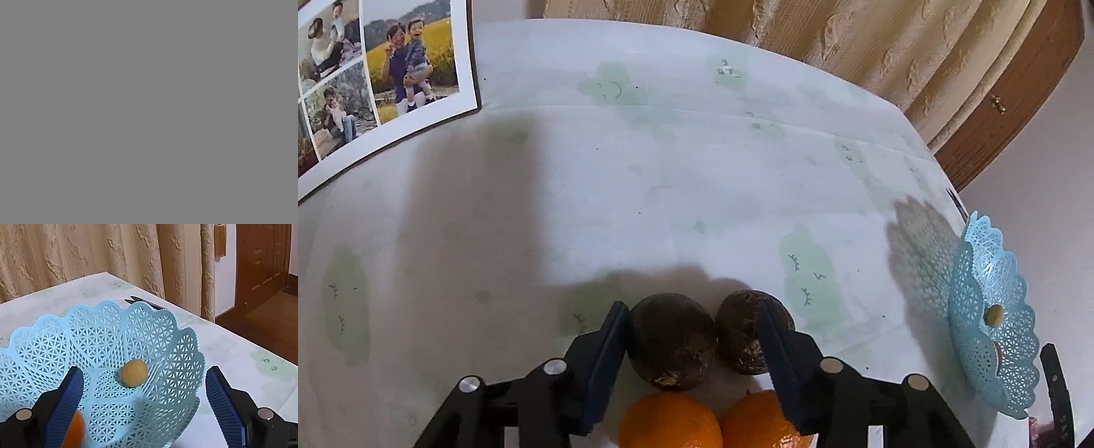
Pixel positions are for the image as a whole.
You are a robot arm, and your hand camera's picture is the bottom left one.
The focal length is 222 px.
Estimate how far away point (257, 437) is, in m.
0.06
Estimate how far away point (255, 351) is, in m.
0.23
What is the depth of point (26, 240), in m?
0.62
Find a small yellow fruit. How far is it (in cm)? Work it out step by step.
Location: (133, 372)
Edge pixels: (119, 378), (148, 369)
Size in pixels = sqrt((148 - 119)**2 + (378 - 369)**2) = 30 px
Actual size ~ 3.0 cm
Depth = focal length * actual size / size in pixels = 222 * 3.0 / 30 = 22.2 cm
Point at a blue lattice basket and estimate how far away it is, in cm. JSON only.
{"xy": [29, 366], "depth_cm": 22.5}
